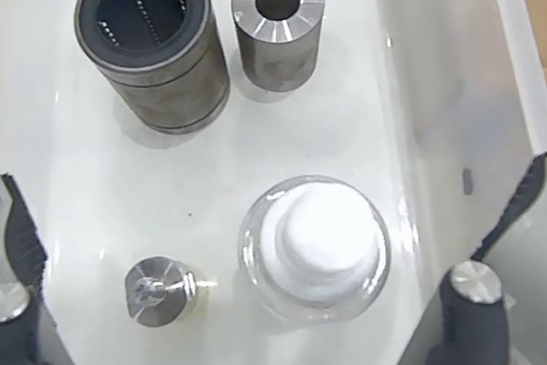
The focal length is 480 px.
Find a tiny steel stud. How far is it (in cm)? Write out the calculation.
Position in the image: (160, 291)
Edge pixels: (148, 327), (178, 262)
Span in pixels = sqrt((178 - 148)^2 + (327 - 262)^2) = 72 px
True span: about 2.5 cm
Depth = focal length * true span / span in pixels = 480 * 2.5 / 72 = 16.7 cm
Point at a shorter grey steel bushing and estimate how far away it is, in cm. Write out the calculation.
Position in the image: (280, 36)
Edge pixels: (235, 26), (321, 26)
Span in pixels = 321 - 235 = 86 px
True span: about 3.4 cm
Depth = focal length * true span / span in pixels = 480 * 3.4 / 86 = 19.0 cm
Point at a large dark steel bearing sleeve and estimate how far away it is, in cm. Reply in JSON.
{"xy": [151, 51], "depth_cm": 16.9}
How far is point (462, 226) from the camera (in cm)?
17.7
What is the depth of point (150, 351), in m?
0.21
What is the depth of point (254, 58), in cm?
20.8
